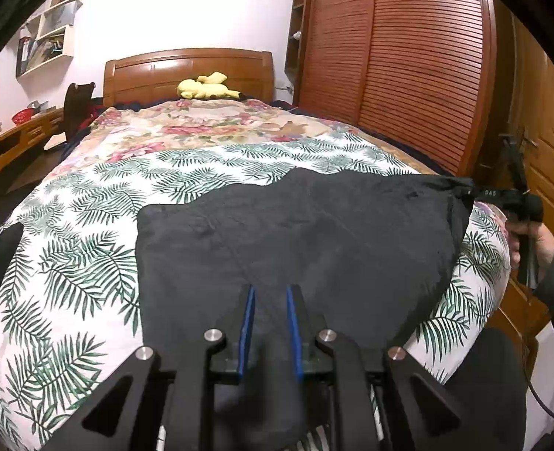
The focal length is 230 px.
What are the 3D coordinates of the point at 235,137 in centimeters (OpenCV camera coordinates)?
(-15.2, -33.2, 80.1)

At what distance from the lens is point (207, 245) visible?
0.225 m

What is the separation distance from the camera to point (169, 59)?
4.372 ft

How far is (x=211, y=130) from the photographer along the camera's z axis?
2.912ft

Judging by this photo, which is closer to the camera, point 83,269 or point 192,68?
point 83,269

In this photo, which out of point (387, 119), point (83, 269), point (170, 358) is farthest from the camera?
point (387, 119)

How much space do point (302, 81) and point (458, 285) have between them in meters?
1.829

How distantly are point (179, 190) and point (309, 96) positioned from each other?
4.988 feet

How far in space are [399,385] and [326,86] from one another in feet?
5.489

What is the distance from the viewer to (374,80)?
0.956 metres

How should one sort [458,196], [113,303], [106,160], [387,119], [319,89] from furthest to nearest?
[319,89] → [387,119] → [106,160] → [458,196] → [113,303]

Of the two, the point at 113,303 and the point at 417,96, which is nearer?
the point at 113,303

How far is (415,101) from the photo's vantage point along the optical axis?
0.784 m

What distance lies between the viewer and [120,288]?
0.669ft

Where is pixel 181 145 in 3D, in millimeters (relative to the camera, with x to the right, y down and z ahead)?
(-314, -267, 676)

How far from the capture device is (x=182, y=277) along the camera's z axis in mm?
183

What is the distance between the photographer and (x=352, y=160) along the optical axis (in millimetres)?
649

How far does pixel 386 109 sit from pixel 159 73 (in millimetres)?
1660

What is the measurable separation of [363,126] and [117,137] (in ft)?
4.194

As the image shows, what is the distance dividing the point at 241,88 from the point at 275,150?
141.0 centimetres

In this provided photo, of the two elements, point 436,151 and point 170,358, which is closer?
point 170,358

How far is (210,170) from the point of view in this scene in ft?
1.685

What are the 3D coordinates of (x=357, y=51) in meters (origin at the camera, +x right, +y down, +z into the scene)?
(0.478, -1.023, 0.984)
